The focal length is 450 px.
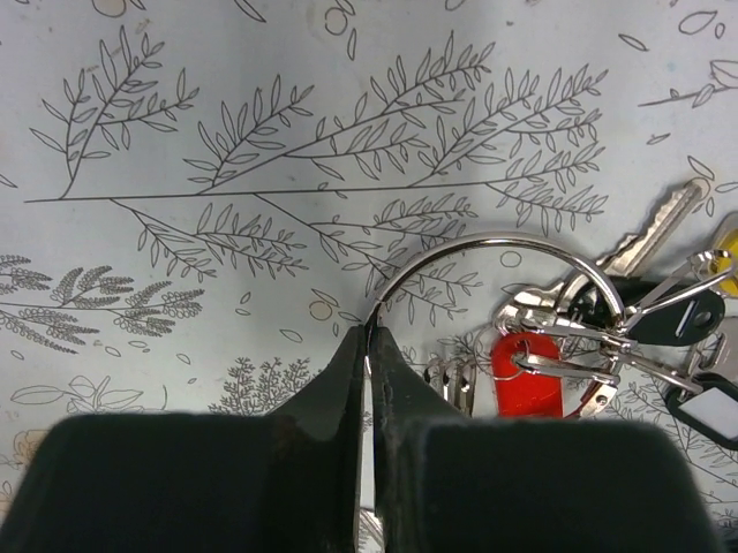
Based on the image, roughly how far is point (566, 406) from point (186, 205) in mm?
146

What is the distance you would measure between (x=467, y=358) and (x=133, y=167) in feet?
0.393

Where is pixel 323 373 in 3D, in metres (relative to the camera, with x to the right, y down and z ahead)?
(-0.011, 0.021, 0.102)

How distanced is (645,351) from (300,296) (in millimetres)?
117

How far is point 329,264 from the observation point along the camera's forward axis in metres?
0.140

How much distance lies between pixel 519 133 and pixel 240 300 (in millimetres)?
98

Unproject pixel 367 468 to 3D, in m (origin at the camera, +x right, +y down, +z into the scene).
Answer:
(-0.001, 0.037, 0.090)

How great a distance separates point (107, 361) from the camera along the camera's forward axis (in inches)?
6.19

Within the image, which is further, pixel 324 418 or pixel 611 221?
pixel 611 221

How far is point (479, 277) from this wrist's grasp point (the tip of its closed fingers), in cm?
4.0

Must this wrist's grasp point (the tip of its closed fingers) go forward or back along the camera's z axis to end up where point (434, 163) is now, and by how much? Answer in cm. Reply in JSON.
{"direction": "back", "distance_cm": 2.3}

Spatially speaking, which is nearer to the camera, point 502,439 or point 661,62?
point 502,439

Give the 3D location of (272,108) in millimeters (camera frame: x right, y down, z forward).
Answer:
(-27, -46, 120)

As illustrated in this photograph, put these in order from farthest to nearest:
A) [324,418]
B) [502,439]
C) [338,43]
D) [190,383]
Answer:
[190,383] > [338,43] > [324,418] > [502,439]

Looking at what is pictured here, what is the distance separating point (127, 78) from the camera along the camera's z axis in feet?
0.385

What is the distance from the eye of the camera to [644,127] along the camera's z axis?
0.121 meters

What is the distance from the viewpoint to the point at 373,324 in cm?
14.4

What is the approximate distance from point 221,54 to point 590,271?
0.393 ft

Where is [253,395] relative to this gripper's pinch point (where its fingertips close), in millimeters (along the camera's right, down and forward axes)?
(-43, 23, 14)

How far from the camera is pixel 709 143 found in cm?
12.2

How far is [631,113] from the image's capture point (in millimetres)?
119

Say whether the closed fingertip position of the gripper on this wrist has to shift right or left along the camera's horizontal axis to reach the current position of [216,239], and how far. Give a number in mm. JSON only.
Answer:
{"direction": "left", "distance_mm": 47}

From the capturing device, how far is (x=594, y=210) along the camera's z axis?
0.131 meters

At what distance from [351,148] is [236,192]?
0.036 metres

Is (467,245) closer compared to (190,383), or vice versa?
(467,245)

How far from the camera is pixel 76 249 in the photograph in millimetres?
139

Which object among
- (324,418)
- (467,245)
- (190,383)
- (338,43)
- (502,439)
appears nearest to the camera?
(502,439)
